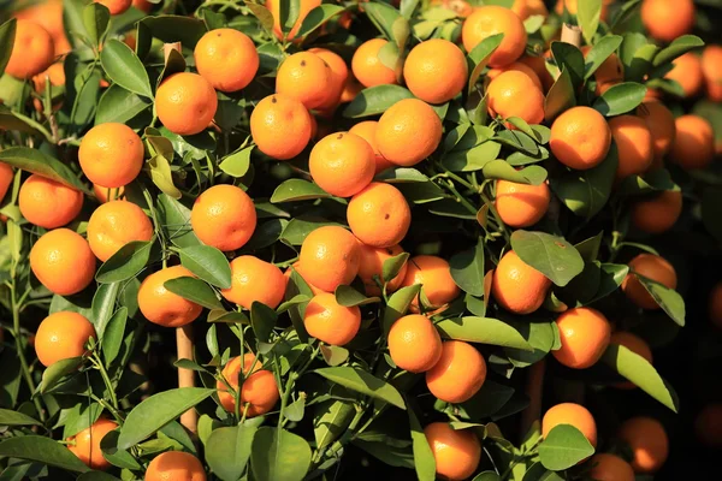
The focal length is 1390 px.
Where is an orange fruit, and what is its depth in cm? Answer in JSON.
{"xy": [408, 132], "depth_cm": 83.8}
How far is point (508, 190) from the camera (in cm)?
86.2
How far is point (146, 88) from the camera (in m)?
0.880
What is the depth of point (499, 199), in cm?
86.9
